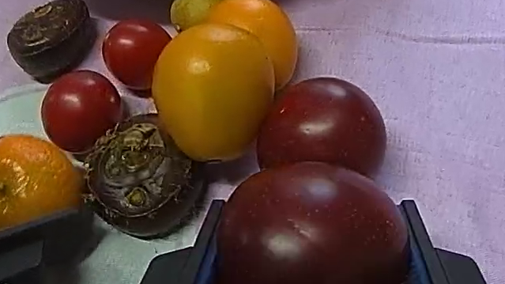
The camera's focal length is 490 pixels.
Question: Can I get the width of the yellow-orange tomato seen at (214, 90) in meters? Use a full sentence.
Answer: The yellow-orange tomato seen at (214, 90) is roughly 0.036 m across.

Question: Of the yellow-orange tomato seen at (214, 90) and the dark red tomato seen at (313, 252), which lies nearer to the camera? Use a full sentence.
Answer: Looking at the yellow-orange tomato seen at (214, 90) and the dark red tomato seen at (313, 252), what sits nearer the lens is the dark red tomato.

